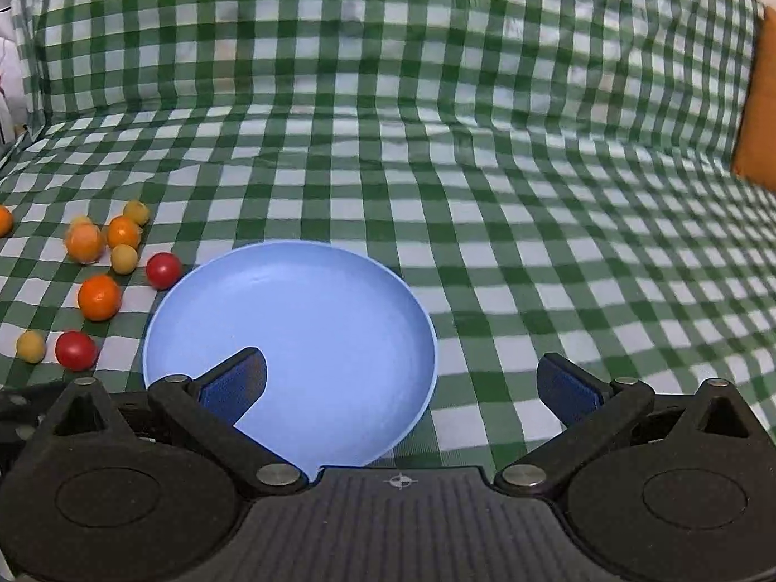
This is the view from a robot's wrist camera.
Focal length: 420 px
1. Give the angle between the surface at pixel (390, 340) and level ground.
3 degrees
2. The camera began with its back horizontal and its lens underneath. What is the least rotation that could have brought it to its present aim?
44 degrees
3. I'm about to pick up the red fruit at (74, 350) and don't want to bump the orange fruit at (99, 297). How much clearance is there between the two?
2.5 cm
